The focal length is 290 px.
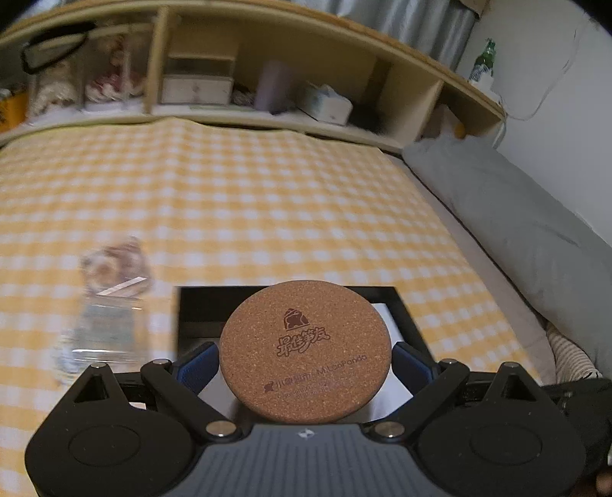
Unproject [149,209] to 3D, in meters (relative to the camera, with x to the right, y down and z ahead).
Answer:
(-0.203, -0.091, 0.326)

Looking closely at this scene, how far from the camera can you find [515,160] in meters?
0.715

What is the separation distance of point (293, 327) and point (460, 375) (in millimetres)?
80

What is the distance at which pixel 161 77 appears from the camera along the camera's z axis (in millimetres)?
478

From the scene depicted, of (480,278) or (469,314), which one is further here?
(480,278)

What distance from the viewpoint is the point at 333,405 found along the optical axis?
0.113 m

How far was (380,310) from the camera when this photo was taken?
26.4cm

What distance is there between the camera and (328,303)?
146 mm

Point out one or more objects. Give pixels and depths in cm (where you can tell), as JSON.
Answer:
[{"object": "open black box", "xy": [405, 306]}, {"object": "round cork coaster", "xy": [305, 350], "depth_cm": 13.0}]

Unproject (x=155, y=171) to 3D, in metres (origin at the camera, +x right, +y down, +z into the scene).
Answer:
(-0.230, -0.166, 0.374)

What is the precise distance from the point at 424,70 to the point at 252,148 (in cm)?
52.5

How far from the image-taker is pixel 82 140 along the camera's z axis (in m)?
0.373

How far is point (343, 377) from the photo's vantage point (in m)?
0.121

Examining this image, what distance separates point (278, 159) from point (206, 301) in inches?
14.56

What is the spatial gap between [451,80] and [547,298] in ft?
2.014

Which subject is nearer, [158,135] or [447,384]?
[447,384]

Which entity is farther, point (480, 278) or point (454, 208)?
point (454, 208)

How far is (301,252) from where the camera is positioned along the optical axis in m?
0.360
